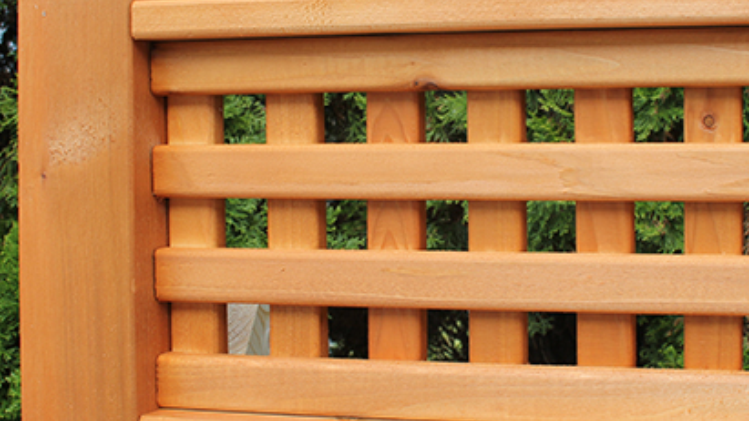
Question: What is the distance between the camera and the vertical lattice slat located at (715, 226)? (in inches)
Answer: About 30.7 inches.

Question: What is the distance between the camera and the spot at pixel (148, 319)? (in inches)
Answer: About 32.5 inches.

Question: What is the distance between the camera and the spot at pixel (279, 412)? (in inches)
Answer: About 32.3 inches.

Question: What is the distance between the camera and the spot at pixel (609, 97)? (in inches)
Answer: About 31.2 inches.

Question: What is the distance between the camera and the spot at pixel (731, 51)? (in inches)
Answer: About 30.1 inches.

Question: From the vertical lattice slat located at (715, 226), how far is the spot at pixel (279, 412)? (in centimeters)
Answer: approx 34.5 centimeters

